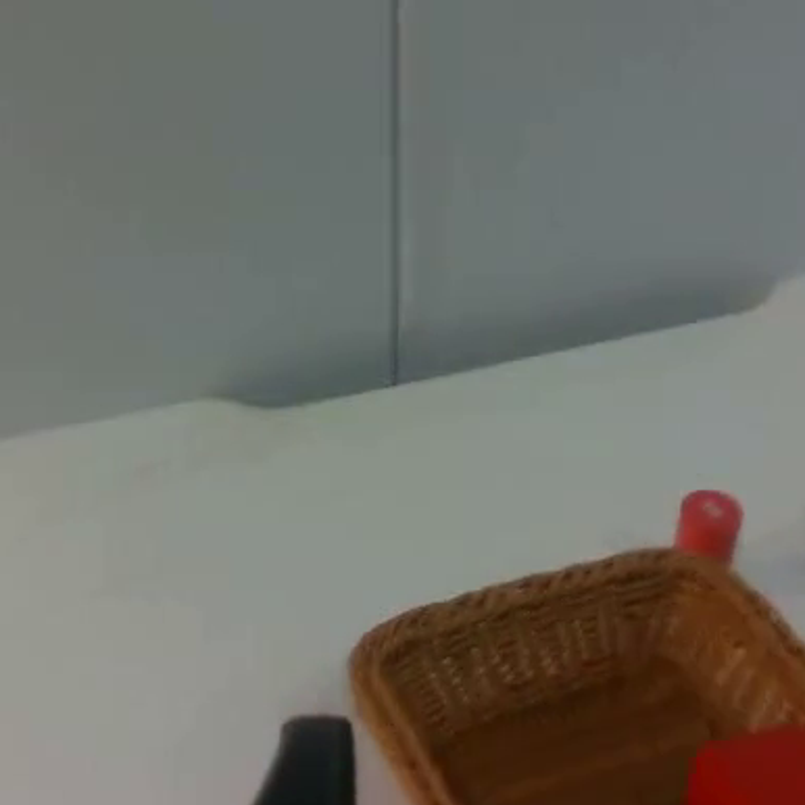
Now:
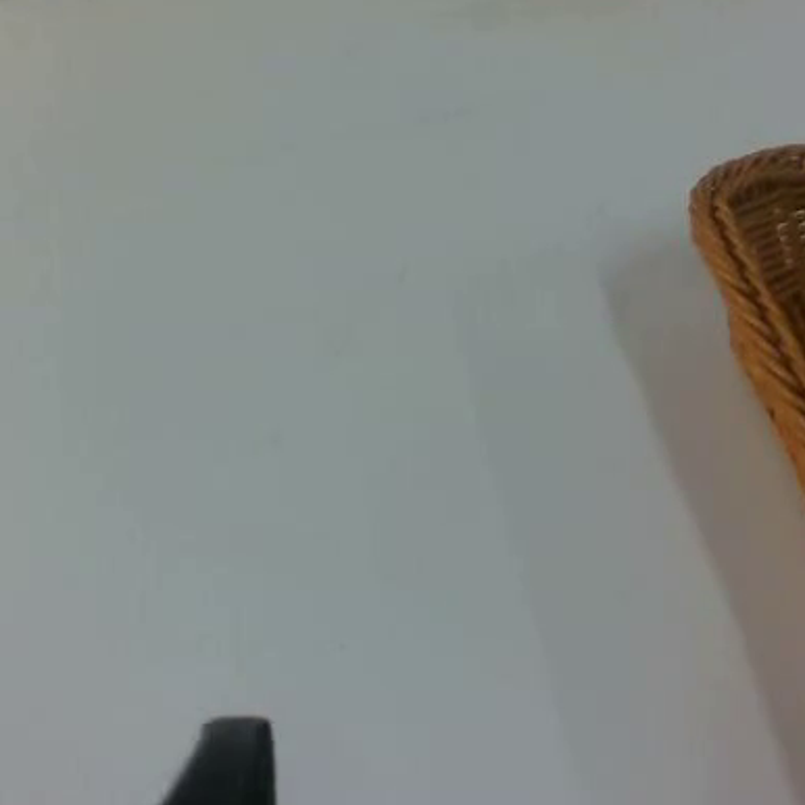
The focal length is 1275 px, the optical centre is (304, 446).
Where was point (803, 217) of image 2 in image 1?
[451, 664]
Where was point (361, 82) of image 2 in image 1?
[39, 553]
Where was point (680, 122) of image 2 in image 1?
[337, 561]
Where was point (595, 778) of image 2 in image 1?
out of view
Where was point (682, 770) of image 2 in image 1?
out of view
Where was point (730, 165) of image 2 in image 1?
[377, 632]
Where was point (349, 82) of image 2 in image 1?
[26, 555]
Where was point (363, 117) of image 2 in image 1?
[43, 591]
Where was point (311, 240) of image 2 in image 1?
[0, 734]
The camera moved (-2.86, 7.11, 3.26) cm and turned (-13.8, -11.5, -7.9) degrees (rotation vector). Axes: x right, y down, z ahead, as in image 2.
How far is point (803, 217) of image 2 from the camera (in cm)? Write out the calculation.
Match in image 1: (451, 664)
Lens distortion: small
Without the rotation = (451, 664) rotated by (13.8, 11.5, 7.9) degrees = (705, 394)
Parallax in y = 394 − 217 = 177 px
Pixels from centre = 394 − 446 = -52 px
Depth = (focal length × move down − pixels from centre × move ahead) / parallax = (1275 × 7.11 − (-52) × 3.26) / 177 = (9065.25 − (-169.52)) / 177 = 9234.77 / 177 = 52.2 cm
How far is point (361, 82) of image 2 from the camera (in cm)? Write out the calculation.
Match in image 1: (39, 553)
Lens distortion: small
Without the rotation = (39, 553) rotated by (13.8, 11.5, 7.9) degrees = (307, 225)
Parallax in y = 225 − 82 = 143 px
Pixels from centre = 225 − 446 = -221 px
Depth = (focal length × move down − pixels from centre × move ahead) / parallax = (1275 × 7.11 − (-221) × 3.26) / 143 = (9065.25 − (-720.46)) / 143 = 9785.71 / 143 = 68.4 cm
